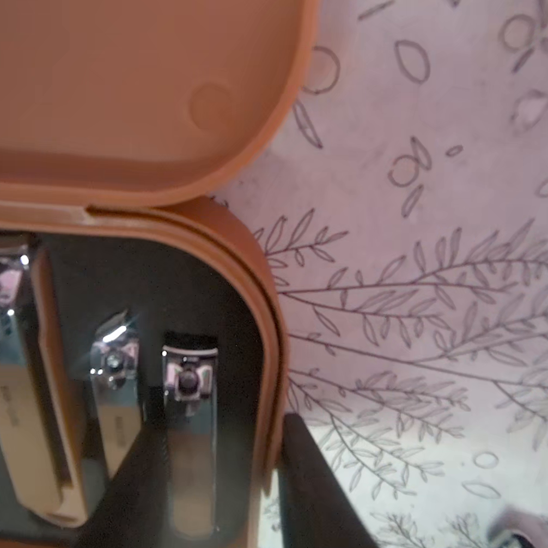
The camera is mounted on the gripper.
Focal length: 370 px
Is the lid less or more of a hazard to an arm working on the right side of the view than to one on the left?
less
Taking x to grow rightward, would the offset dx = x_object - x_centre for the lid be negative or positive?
negative
